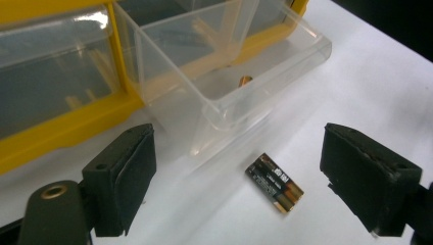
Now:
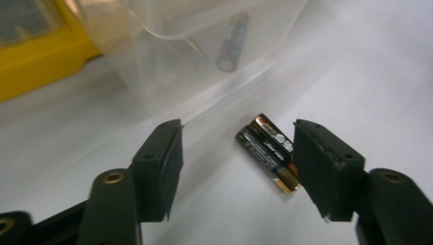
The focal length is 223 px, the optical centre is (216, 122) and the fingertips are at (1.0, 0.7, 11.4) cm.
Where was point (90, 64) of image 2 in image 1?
[133, 113]
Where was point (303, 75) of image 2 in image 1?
[293, 119]
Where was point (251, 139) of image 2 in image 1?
[257, 173]
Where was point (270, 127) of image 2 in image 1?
[270, 163]
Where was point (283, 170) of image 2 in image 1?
[281, 196]
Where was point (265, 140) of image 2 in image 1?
[267, 173]
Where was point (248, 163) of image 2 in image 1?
[255, 191]
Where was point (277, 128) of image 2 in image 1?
[276, 164]
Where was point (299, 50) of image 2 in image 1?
[290, 98]
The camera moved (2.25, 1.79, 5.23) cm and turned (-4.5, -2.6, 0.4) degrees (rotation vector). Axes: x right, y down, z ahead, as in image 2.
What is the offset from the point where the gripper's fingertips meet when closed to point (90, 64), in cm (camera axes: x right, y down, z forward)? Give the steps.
In image 1: (133, 113)
Lens distortion: small
Without the rotation = (133, 113) rotated by (4.5, 2.6, -0.4) degrees = (144, 96)
Disparity in x = 144 − 90 = 54 px
Pixels from centre = 144 − 216 = -72 px
Depth = (focal length × move right − pixels from centre × move ahead) / disparity = (223 × 2.25 − (-72) × 5.23) / 54 = (501.75 − (-376.56)) / 54 = 878.31 / 54 = 16.3 cm
Right of the camera = (x − centre x) × depth / focal length = (90 − 216) × 16.3 / 223 = -9.2 cm
Down from the camera = (y − centre y) × depth / focal length = (64 − 122) × 16.3 / 223 = -4.2 cm
Offset = (right, down, depth) − fingertips = (-9.2, -4.2, 16.3) − (1.0, 0.7, 11.4) = (-10.2, -4.9, 4.9) cm
Between the fingers? no
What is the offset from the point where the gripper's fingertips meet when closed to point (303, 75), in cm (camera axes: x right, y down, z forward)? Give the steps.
In image 1: (293, 119)
Lens distortion: small
Without the rotation = (293, 119) rotated by (4.5, 2.6, -0.4) degrees = (305, 101)
Disparity in y = 101 − 75 = 26 px
Pixels from centre = 101 − 122 = -21 px
Depth = (focal length × move down − pixels from centre × move ahead) / disparity = (223 × 1.79 − (-21) × 5.23) / 26 = (399.17 − (-109.83)) / 26 = 509 / 26 = 19.6 cm
Right of the camera = (x − centre x) × depth / focal length = (303 − 216) × 19.6 / 223 = 7.6 cm
Down from the camera = (y − centre y) × depth / focal length = (75 − 122) × 19.6 / 223 = -4.1 cm
Offset = (right, down, depth) − fingertips = (7.6, -4.1, 19.6) − (1.0, 0.7, 11.4) = (6.6, -4.8, 8.2) cm
Between the fingers? no
